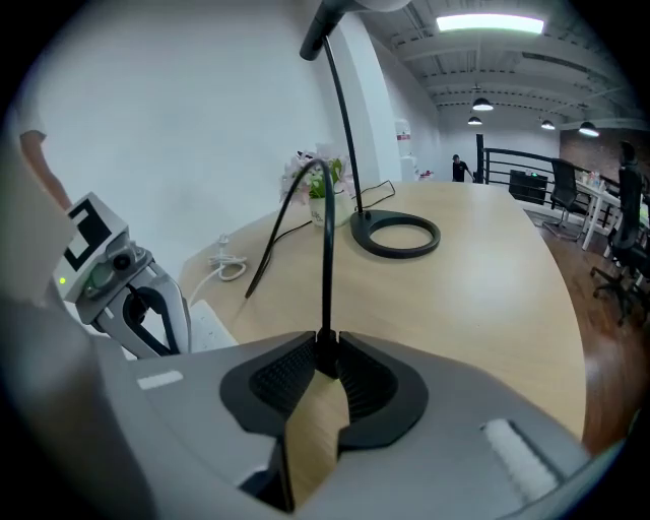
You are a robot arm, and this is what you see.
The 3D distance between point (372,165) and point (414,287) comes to 116 cm.
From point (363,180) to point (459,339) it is 125 cm.
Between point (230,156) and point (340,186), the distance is 63 cm.
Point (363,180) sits 113 cm from the camera.
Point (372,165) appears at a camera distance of 103 cm.
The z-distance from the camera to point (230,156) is 57 cm.
